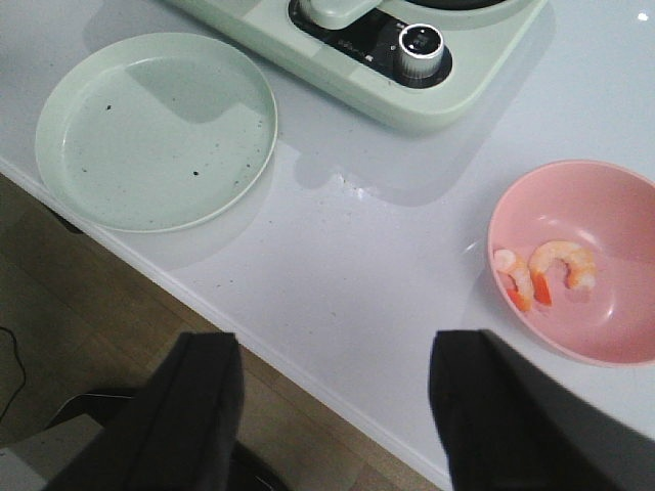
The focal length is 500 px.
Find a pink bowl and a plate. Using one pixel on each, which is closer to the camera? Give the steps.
Pink bowl: at (597, 205), depth ≈ 35.5 cm
Plate: at (158, 130), depth ≈ 41.3 cm
Compare the depths: 35.5 < 41.3
Closer: pink bowl
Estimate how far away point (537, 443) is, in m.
0.079
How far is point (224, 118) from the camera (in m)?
0.416
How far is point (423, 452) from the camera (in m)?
0.323
